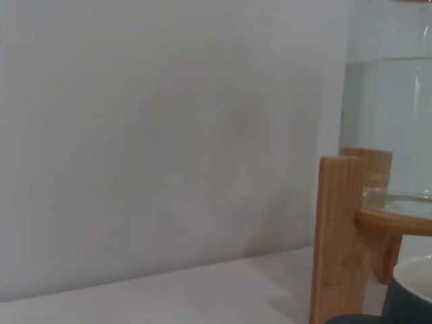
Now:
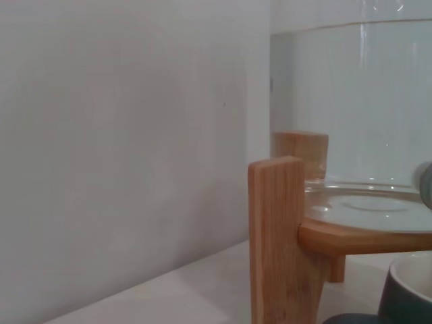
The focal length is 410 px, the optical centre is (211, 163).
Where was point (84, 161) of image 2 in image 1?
[187, 155]
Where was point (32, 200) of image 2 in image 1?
[147, 178]
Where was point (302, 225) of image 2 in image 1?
[359, 210]
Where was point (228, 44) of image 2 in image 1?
[308, 76]
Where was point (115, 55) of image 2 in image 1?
[220, 77]
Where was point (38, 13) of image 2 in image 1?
[172, 42]
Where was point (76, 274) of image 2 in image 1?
[169, 244]
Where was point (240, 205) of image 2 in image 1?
[304, 215]
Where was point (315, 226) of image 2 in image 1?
[370, 211]
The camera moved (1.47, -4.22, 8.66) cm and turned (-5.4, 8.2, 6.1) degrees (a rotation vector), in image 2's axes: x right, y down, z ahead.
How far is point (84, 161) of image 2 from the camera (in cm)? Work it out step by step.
In image 1: (187, 155)
Lens distortion: small
Without the rotation = (187, 155) rotated by (5.4, -8.2, -6.1) degrees = (124, 121)
Parallax in x = 124 - 84 = 40 px
Pixels from centre = 124 - 211 = -87 px
Depth = (focal length * move right - pixels from centre * move ahead) / parallax = (410 * 1.47 - (-87) * 8.66) / 40 = (602.7 - (-753.42)) / 40 = 1356.12 / 40 = 33.9 cm
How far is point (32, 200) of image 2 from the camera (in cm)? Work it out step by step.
In image 1: (147, 178)
Lens distortion: small
Without the rotation = (147, 178) rotated by (5.4, -8.2, -6.1) degrees = (85, 149)
Parallax in x = 85 - 32 = 53 px
Pixels from centre = 85 - 211 = -126 px
Depth = (focal length * move right - pixels from centre * move ahead) / parallax = (410 * 1.47 - (-126) * 8.66) / 53 = (602.7 - (-1091.16)) / 53 = 1693.86 / 53 = 32.0 cm
